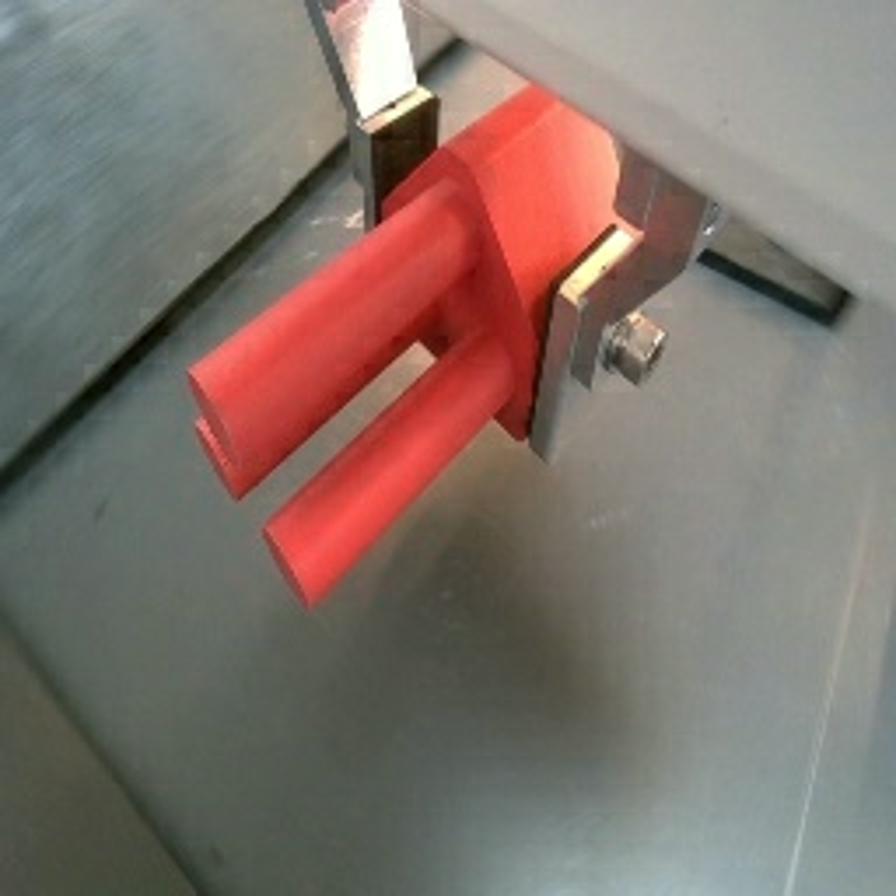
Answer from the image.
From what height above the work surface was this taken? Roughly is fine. The camera is at 6 inches.
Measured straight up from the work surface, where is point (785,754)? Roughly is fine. It's 0 inches up.
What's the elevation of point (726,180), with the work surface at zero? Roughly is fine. Its height is 5 inches.
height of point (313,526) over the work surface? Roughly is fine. Its height is 3 inches.
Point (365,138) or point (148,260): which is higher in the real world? Point (365,138) is higher.
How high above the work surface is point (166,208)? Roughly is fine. It's 1 inch up.
